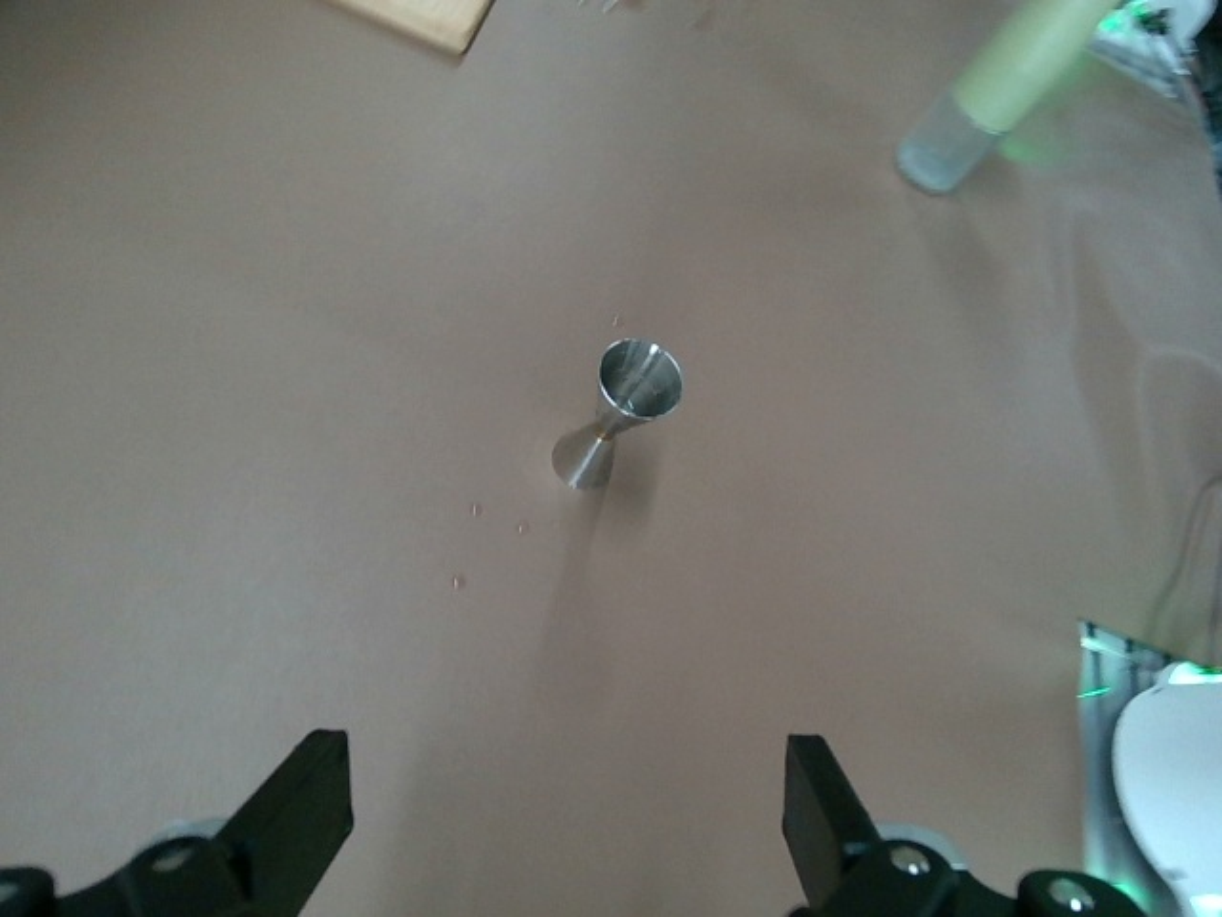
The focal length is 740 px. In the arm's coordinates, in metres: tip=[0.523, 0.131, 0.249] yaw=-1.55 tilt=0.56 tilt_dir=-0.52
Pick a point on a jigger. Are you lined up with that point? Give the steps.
Jigger: at (621, 405)
Where the gripper would land: (453, 760)
Offset right in the image ≈ 0.082 m
Offset up in the image ≈ 0.197 m
Image right, in the arm's axes = (cos(yaw), sin(yaw)) = (cos(-1.55), sin(-1.55)) = (0.021, -1.000)
Image up, in the arm's axes = (-sin(yaw), cos(yaw)) = (1.000, 0.021)
Move = offset right × image right + offset up × image up = 0.082 × (0.021, -1.000) + 0.197 × (1.000, 0.021) = (0.199, -0.078) m
Goal = tip + move = (0.523, 0.131) + (0.199, -0.078) = (0.722, 0.053) m
Distance to move = √(0.199² + (-0.078)²) = 0.214 m
Lined up (within 0.02 m)? 0.214 ≥ 0.02, so no
